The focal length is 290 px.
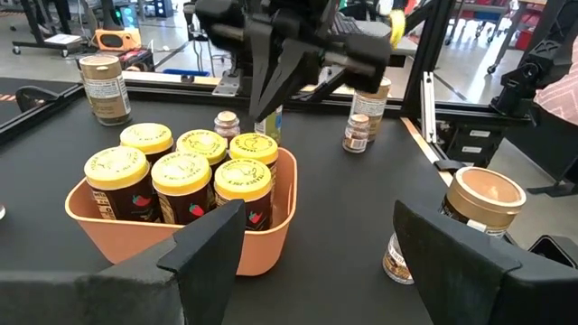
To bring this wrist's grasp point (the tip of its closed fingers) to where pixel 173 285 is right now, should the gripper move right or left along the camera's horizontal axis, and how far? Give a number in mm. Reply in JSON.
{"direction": "left", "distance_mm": 33}

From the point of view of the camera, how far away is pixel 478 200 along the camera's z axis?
249mm

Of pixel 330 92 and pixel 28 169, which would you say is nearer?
pixel 28 169

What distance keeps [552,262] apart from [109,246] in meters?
0.301

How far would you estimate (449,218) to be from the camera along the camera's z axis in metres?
0.085

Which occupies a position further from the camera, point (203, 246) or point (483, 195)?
point (483, 195)

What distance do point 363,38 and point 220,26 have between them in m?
0.145

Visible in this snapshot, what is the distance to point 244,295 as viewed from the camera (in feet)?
0.914

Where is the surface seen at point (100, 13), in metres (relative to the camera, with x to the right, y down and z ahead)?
(-2.446, -1.958, 3.712)

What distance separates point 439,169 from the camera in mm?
488

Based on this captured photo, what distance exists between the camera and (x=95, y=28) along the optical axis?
3.651 m

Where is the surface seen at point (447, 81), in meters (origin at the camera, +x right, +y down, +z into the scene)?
(1.839, -0.990, 3.426)

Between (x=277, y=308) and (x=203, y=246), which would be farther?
(x=277, y=308)

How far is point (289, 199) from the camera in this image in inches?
12.34

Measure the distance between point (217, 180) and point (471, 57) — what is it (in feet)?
17.082

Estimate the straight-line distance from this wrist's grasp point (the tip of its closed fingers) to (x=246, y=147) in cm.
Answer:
19.1

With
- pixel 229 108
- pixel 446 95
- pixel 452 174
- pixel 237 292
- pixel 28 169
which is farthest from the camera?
pixel 446 95

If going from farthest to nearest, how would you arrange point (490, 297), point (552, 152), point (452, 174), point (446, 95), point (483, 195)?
1. point (446, 95)
2. point (552, 152)
3. point (452, 174)
4. point (483, 195)
5. point (490, 297)

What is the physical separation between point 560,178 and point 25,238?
2574 mm

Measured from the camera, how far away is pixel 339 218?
376mm

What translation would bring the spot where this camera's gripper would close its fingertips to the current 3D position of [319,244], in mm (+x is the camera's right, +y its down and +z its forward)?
(22, 72, 229)

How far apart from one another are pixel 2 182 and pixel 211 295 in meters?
0.472

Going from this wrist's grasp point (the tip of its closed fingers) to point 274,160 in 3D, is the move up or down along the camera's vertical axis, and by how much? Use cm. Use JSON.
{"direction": "up", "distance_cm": 2.5}

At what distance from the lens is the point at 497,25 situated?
14.422ft

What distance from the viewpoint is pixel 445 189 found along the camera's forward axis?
44.6 centimetres

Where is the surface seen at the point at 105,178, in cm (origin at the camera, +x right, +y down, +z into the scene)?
(-15.2, 1.0, 23.8)

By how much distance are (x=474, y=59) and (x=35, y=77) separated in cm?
547.9
